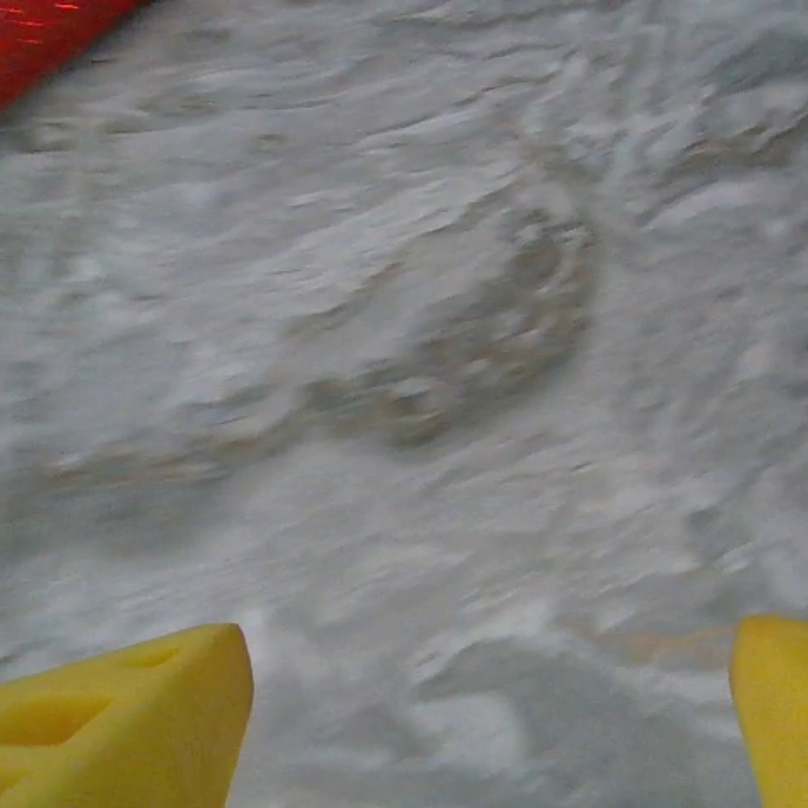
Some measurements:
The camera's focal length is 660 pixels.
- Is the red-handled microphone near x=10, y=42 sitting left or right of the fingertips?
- left
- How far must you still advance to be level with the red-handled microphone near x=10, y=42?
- 24.0 centimeters
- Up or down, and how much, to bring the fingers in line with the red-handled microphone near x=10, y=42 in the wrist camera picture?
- 9.2 centimeters up
